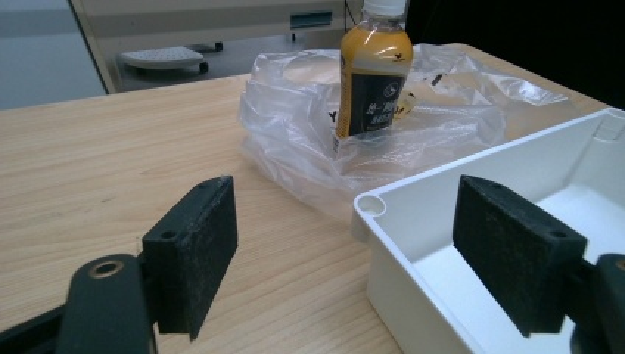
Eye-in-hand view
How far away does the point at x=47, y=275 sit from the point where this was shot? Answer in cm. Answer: Roughly 22.8 centimetres from the viewpoint.
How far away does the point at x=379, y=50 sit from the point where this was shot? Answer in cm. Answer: Roughly 23.5 centimetres from the viewpoint.
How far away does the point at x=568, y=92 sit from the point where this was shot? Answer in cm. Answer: Roughly 51.4 centimetres from the viewpoint.
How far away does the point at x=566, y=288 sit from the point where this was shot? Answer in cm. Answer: Roughly 6.7 centimetres from the viewpoint.
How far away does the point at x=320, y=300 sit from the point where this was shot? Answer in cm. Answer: Roughly 22.5 centimetres from the viewpoint.
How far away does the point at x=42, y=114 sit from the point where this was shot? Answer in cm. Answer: Roughly 37.9 centimetres from the viewpoint.
